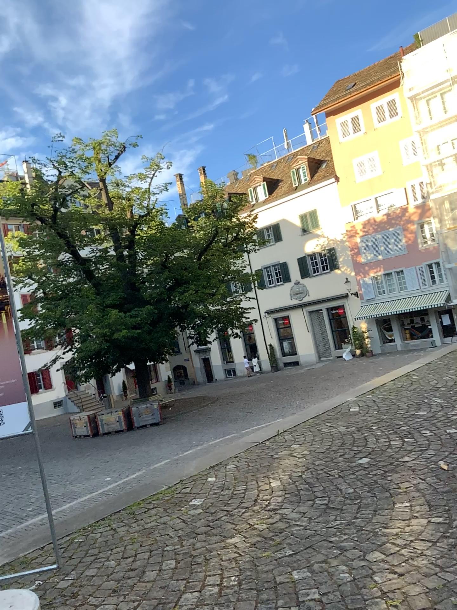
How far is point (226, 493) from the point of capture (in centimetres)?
388

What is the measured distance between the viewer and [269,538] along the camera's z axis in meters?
2.97

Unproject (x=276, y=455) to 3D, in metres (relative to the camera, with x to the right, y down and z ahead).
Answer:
(0.44, 1.41, 4.57)

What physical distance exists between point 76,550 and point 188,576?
3.30 feet

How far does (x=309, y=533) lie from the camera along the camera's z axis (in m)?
2.93

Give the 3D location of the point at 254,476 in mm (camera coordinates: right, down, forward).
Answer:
(221, 1442, 4129)

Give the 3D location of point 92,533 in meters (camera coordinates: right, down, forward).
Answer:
(-0.92, 1.61, 3.50)

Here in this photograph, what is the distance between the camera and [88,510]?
12.1ft

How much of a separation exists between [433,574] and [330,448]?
2.13 m

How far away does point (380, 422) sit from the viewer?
493cm

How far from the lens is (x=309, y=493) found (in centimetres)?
356

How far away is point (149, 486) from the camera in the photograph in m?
4.27

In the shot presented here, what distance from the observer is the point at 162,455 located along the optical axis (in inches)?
195

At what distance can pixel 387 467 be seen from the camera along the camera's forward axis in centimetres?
377
